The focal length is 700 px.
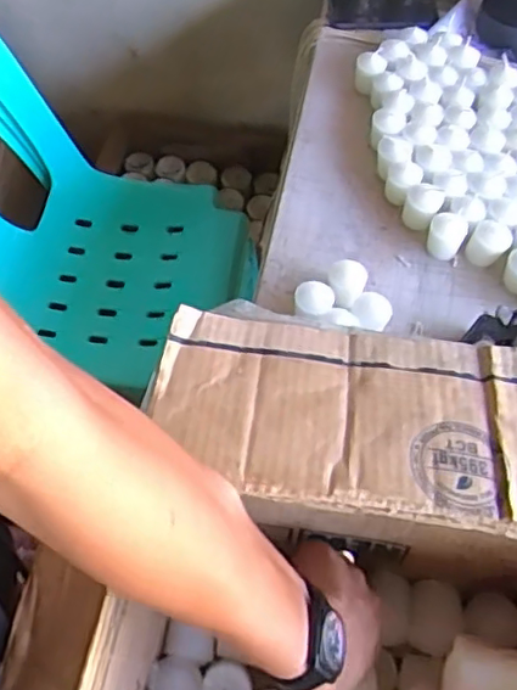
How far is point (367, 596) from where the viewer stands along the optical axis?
0.462m

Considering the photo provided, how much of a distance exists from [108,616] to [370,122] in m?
0.699

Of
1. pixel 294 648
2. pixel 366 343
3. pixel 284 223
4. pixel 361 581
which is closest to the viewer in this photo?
pixel 294 648

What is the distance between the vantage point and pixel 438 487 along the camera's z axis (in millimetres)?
349

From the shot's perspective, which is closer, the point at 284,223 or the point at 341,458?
the point at 341,458

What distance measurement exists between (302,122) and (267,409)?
607 millimetres

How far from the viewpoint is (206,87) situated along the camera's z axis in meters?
1.419

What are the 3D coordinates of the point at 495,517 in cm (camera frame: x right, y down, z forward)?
(11.0, 7.9, 34.4)

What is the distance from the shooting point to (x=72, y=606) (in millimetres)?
360

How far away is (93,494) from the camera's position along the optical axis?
25.0 centimetres

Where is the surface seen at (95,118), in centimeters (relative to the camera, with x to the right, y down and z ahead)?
(-38.1, -52.7, 155.9)

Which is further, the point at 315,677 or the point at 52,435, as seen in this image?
the point at 315,677

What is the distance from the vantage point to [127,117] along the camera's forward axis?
1.538 m

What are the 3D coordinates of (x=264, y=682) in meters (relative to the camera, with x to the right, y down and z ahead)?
(0.003, 0.240, 0.536)

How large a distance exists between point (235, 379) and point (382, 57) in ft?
2.193

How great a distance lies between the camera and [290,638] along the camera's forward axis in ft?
1.141

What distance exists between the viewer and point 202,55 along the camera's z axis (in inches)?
53.01

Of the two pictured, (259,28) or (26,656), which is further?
(259,28)

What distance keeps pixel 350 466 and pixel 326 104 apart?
0.673 meters

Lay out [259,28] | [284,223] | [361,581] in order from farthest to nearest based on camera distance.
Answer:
[259,28]
[284,223]
[361,581]

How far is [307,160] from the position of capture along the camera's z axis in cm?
85.3

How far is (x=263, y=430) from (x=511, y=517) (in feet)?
0.404

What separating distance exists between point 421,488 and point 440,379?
73 millimetres
